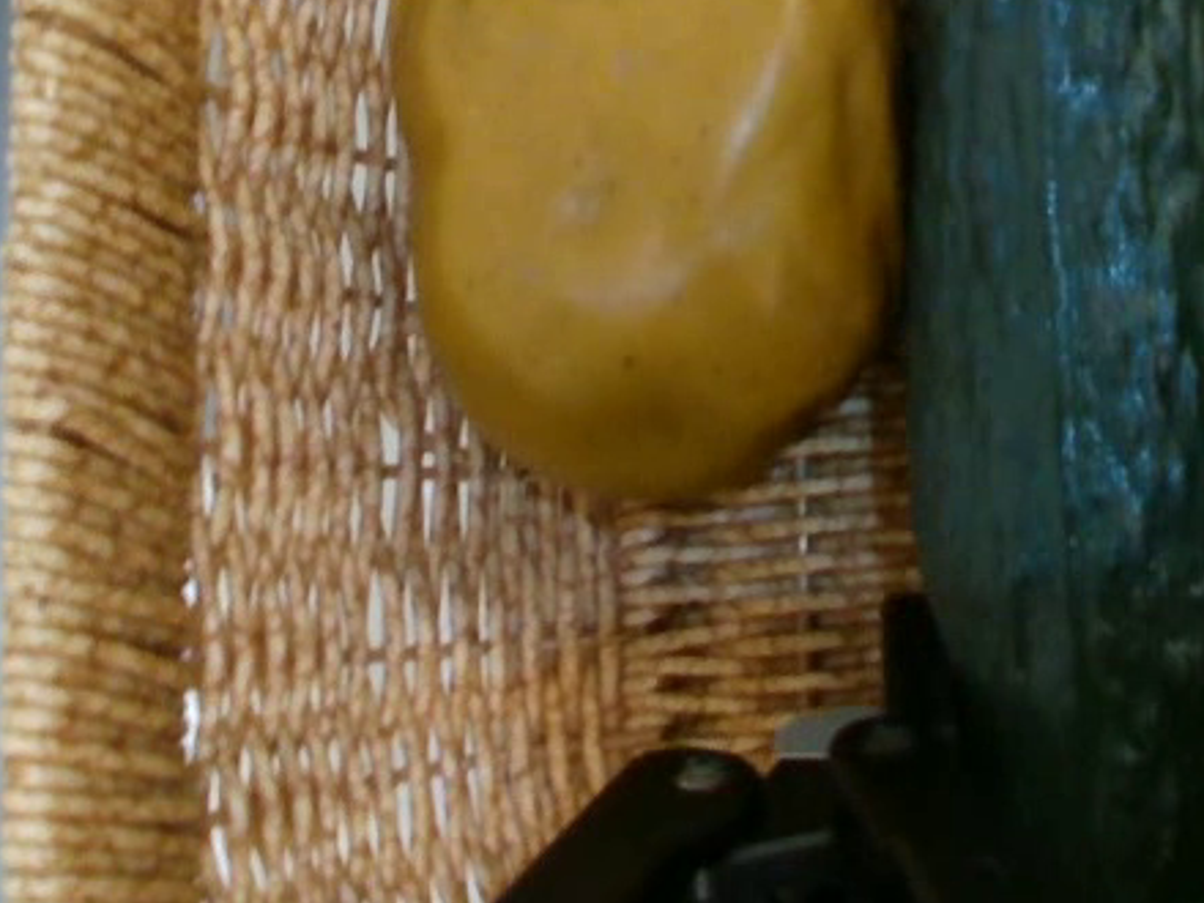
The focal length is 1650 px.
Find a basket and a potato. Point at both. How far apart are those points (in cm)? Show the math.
Basket: at (310, 649), depth ≈ 19.9 cm
Potato: at (641, 127), depth ≈ 17.0 cm
Difference in the image plane ≈ 7.1 cm
Depth difference = 19.9 - 17.0 = 2.9 cm
Distance = √(difference in the image plane² + depth difference²) = √(7.1² + 2.9²) = 7.7 cm
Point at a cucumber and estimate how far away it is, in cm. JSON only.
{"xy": [1074, 288], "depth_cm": 15.3}
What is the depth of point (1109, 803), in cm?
15.1
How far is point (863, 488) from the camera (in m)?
0.215
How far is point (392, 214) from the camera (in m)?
0.216
